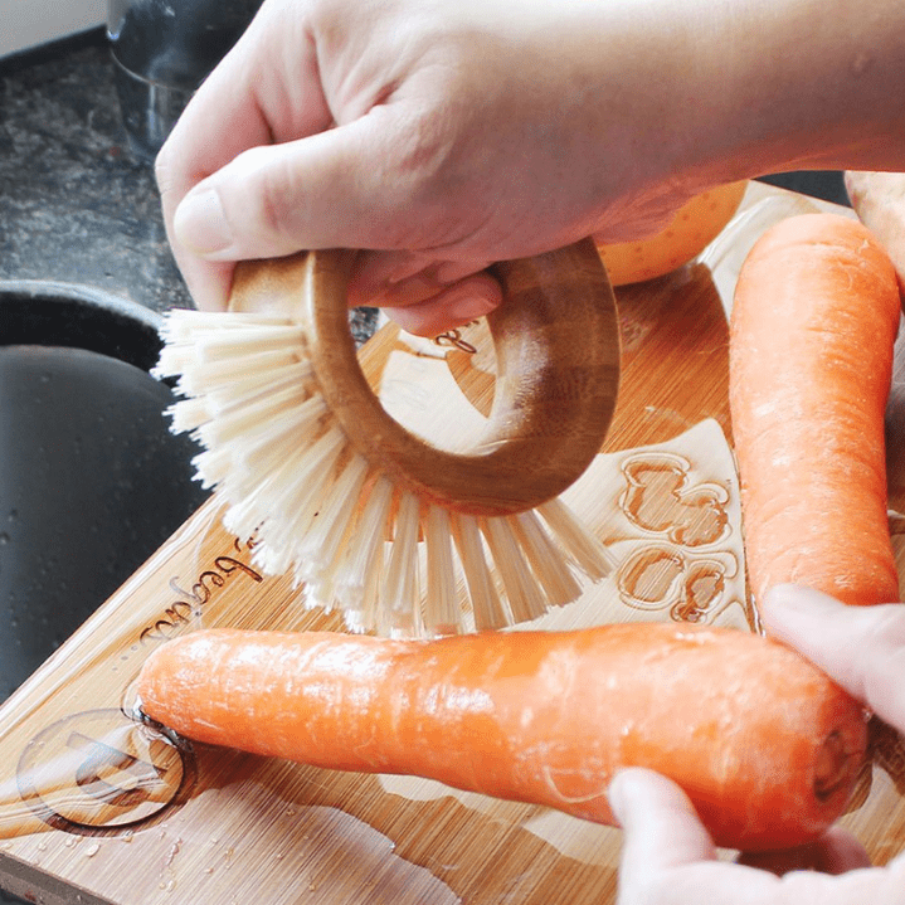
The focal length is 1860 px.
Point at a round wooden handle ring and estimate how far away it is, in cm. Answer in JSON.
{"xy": [526, 394], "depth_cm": 40.8}
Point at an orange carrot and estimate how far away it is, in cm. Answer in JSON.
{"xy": [536, 714], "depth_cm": 37.9}
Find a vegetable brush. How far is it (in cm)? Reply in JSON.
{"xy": [380, 471], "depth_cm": 37.8}
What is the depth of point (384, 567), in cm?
40.0
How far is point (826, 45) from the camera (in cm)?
38.8
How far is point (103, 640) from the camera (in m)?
0.445
